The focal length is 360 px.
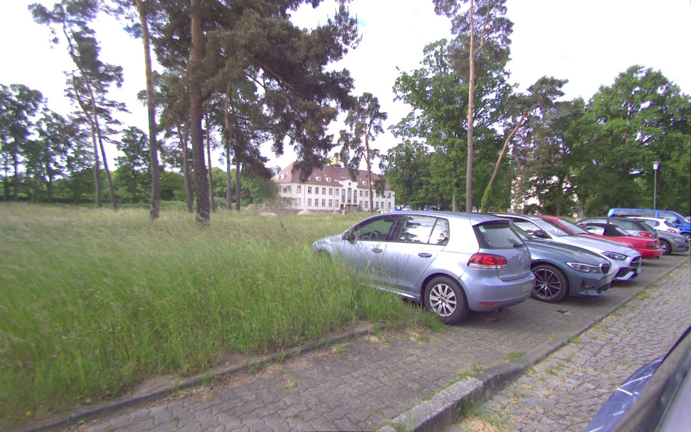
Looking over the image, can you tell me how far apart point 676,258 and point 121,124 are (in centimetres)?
5503

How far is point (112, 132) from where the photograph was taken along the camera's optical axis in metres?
47.4

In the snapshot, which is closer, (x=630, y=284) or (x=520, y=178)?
(x=630, y=284)

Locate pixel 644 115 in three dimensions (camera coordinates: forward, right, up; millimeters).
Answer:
(58217, 49390, 15168)

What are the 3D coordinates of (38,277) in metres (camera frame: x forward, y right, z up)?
(3.18, -2.70, -0.56)

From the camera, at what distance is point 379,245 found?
481 cm

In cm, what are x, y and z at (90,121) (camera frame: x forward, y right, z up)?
(4162, -2914, 1016)

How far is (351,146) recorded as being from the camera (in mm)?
63973

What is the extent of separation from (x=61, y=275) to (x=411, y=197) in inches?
3090

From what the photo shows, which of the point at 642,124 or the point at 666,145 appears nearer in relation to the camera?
the point at 666,145

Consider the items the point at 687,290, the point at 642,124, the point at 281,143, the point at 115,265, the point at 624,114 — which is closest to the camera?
the point at 115,265

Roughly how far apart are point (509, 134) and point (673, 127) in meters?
30.7

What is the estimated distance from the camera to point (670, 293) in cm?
706

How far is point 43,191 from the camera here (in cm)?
7898

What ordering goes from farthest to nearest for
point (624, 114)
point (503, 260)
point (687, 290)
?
1. point (624, 114)
2. point (687, 290)
3. point (503, 260)

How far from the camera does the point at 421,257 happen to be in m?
5.09

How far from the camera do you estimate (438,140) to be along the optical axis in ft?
168

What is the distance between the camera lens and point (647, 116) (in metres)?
57.7

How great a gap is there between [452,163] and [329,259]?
5186cm

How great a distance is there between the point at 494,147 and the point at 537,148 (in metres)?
8.32

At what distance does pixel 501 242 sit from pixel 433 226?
947 millimetres

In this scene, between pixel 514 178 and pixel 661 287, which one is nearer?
pixel 661 287

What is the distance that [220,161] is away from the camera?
1197cm
